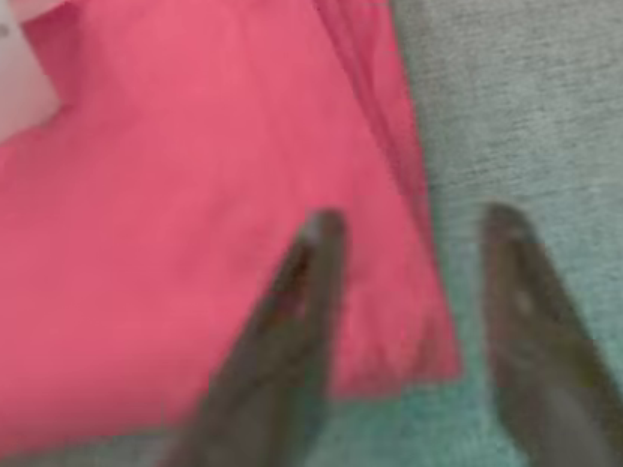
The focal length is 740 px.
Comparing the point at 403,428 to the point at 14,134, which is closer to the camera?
the point at 403,428

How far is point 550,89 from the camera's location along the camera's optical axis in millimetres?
134

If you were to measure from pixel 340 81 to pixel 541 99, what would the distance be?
39 mm

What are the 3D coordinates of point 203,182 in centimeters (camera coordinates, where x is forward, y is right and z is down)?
(13.1, -1.9, -0.9)

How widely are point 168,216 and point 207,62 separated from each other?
0.03 m

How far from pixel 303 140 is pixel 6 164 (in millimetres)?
59

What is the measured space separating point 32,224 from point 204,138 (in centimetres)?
3.4

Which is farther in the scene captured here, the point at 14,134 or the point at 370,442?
the point at 14,134

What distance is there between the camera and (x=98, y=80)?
5.80 inches

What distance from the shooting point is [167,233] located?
13.0cm

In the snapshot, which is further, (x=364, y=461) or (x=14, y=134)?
(x=14, y=134)

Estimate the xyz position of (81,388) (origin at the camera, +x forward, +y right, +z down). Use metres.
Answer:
(0.124, -0.036, 0.024)

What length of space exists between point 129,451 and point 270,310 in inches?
2.20

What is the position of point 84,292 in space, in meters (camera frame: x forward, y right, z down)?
(0.131, -0.038, 0.010)

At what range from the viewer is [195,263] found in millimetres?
126

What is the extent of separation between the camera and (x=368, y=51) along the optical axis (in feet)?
0.43

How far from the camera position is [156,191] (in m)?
0.13

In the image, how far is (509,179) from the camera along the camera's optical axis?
0.428ft

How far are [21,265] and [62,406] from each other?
27mm

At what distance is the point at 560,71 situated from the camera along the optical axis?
0.443 feet

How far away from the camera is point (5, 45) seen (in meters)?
0.13
